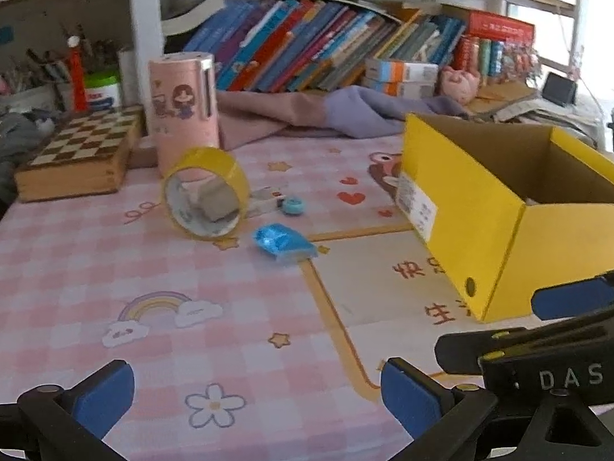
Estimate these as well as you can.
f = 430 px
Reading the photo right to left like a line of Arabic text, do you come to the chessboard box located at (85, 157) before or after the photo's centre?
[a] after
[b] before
[a]
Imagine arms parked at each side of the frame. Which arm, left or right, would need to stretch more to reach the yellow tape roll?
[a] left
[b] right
[b]
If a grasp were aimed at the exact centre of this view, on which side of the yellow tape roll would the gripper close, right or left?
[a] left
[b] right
[b]
